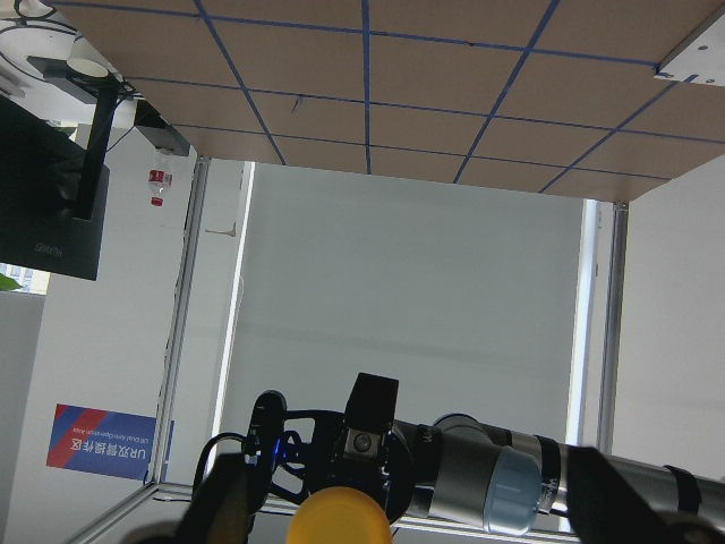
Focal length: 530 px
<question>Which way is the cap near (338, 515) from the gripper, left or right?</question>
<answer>left</answer>
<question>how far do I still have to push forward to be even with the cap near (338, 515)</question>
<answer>15.4 cm</answer>
